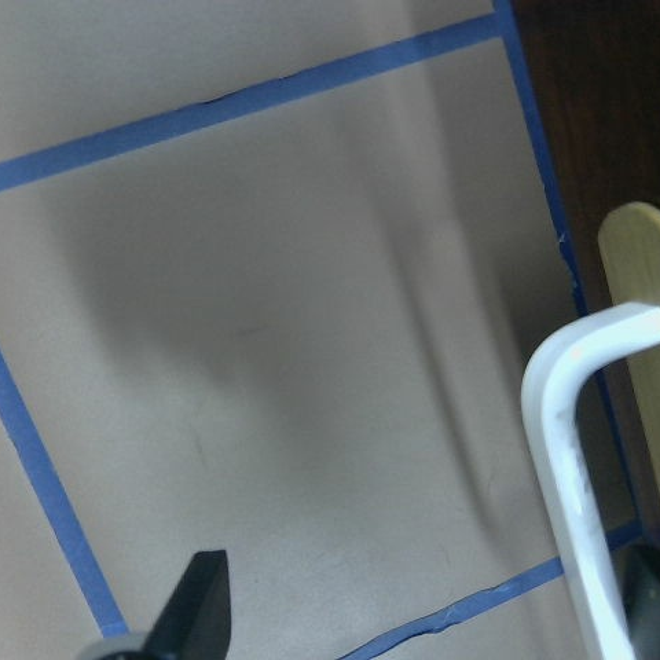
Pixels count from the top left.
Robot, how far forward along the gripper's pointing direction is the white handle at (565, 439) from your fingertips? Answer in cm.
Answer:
1.1 cm
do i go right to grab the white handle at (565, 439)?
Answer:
yes
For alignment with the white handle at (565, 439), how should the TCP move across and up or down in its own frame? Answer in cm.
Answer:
3.9 cm to the right, 2.8 cm up
